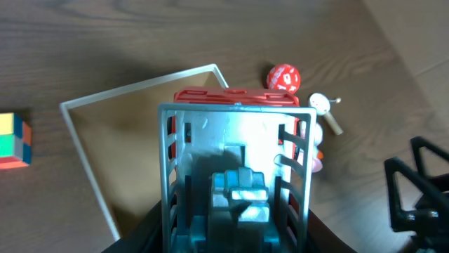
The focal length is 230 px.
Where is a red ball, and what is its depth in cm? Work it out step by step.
Position in the image: (284, 76)
Edges: (269, 74), (300, 81)
Apparent size = sqrt((300 - 269)**2 + (81 - 74)**2) = 32 px
Actual size ~ 5.8 cm
Depth = focal length * actual size / apparent size = 230 * 5.8 / 32 = 41.7 cm
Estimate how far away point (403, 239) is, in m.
0.462
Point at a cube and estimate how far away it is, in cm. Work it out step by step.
Position in the image: (15, 128)
Edges: (15, 114), (15, 167)
Apparent size = 167 - 114 = 53 px
Actual size ~ 6.2 cm
Depth = focal length * actual size / apparent size = 230 * 6.2 / 53 = 26.9 cm
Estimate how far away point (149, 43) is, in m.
0.398
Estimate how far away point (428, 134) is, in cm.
63.2
